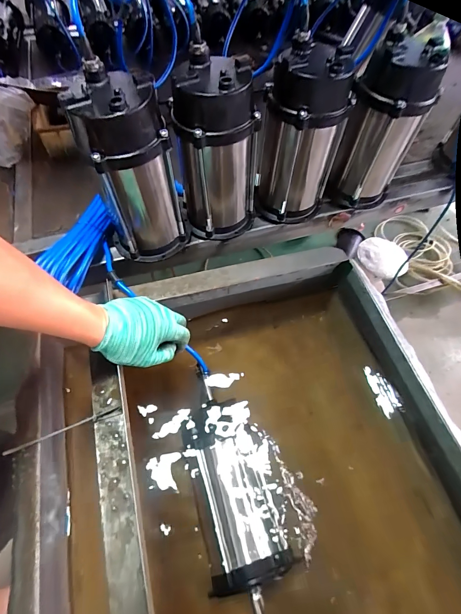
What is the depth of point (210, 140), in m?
0.473
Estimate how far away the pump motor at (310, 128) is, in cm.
55.2
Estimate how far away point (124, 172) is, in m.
0.438
